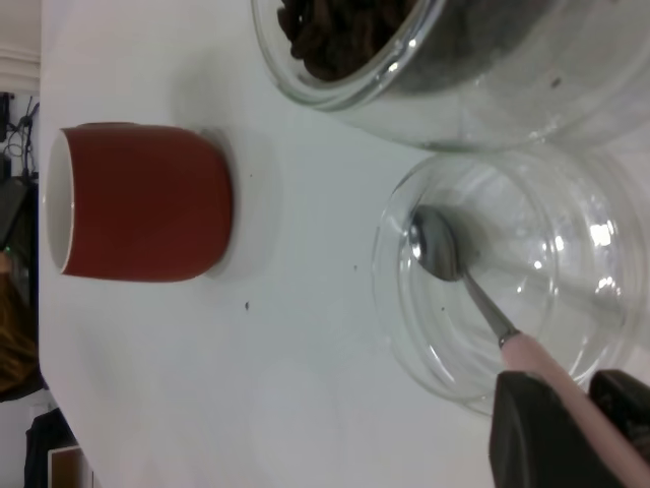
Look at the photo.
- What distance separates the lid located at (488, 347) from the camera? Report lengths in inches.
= 7.9
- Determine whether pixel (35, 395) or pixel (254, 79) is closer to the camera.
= pixel (254, 79)
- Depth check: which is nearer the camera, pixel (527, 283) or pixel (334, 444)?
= pixel (527, 283)
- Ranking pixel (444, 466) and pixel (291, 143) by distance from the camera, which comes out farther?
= pixel (291, 143)
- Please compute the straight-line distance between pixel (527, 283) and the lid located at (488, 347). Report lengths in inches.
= 1.0
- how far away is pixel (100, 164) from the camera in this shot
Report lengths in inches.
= 12.5
